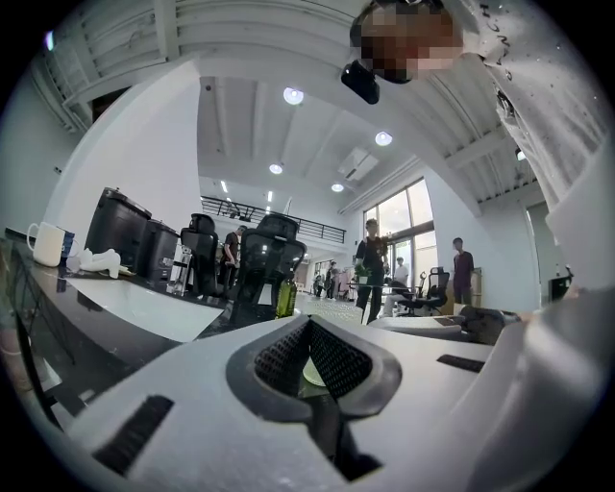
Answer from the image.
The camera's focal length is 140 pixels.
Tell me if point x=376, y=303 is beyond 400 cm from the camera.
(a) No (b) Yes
(a) No
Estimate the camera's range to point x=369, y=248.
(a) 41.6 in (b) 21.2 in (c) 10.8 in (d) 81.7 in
(d) 81.7 in
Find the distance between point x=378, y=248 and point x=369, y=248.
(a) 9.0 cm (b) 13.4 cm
(b) 13.4 cm
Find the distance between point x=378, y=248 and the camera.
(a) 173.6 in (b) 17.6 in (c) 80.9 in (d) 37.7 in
(c) 80.9 in
